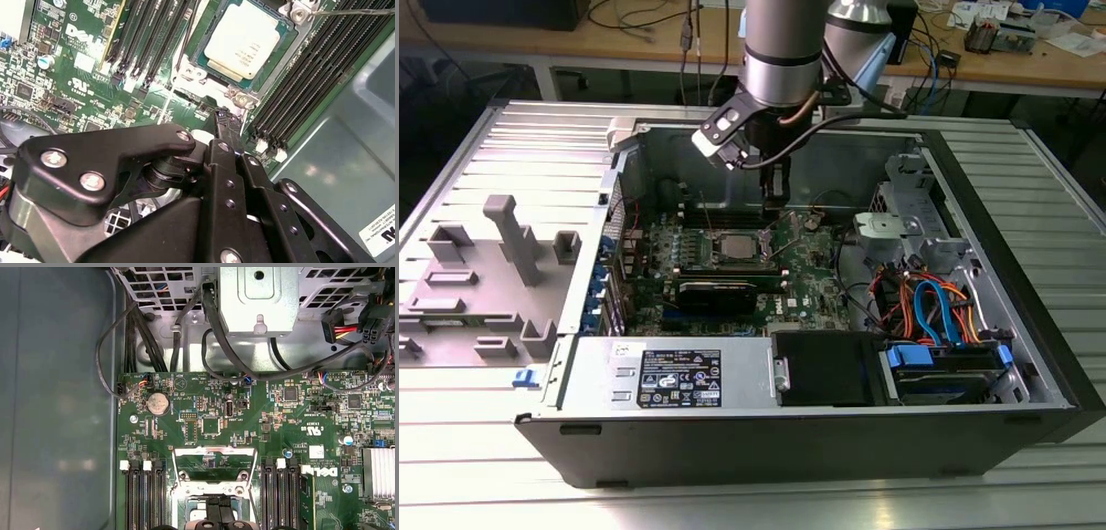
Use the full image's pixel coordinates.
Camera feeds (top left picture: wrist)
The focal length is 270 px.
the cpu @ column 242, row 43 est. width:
4.2 centimetres
